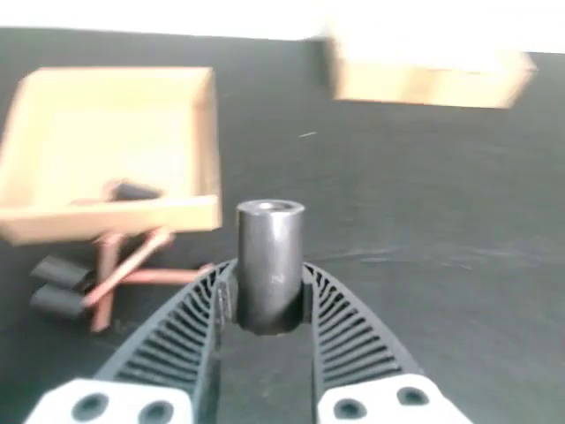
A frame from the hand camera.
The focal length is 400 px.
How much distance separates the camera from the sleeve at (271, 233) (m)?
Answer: The camera is separated from the sleeve at (271, 233) by 0.116 m.
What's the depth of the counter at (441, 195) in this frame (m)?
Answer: The depth of the counter at (441, 195) is 0.378 m.
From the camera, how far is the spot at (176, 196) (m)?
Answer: From the viewpoint of this photo, the spot at (176, 196) is 0.349 m away.
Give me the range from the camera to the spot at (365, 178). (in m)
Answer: The spot at (365, 178) has a depth from the camera of 0.382 m.
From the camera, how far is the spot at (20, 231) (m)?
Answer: The estimated depth of the spot at (20, 231) from the camera is 0.305 m.
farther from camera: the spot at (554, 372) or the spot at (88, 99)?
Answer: Of the spot at (554, 372) and the spot at (88, 99), the one farther from the camera is the spot at (88, 99).
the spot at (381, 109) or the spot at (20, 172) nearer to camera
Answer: Of the two, the spot at (381, 109) and the spot at (20, 172), the one nearest the camera is the spot at (20, 172).
